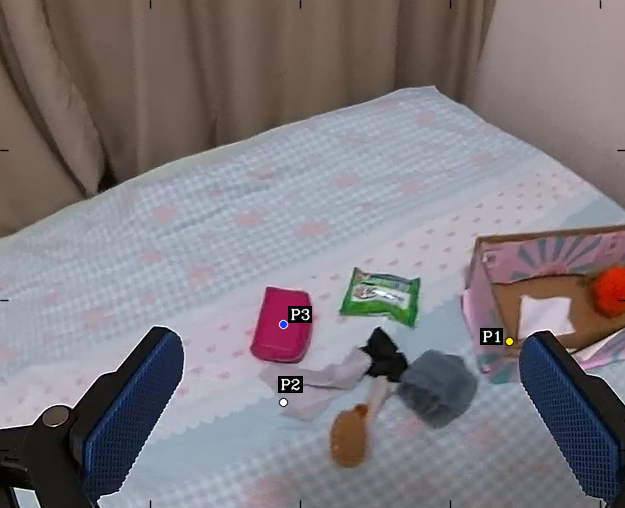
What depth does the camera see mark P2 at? about 46.9 cm
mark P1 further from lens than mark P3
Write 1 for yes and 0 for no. 0
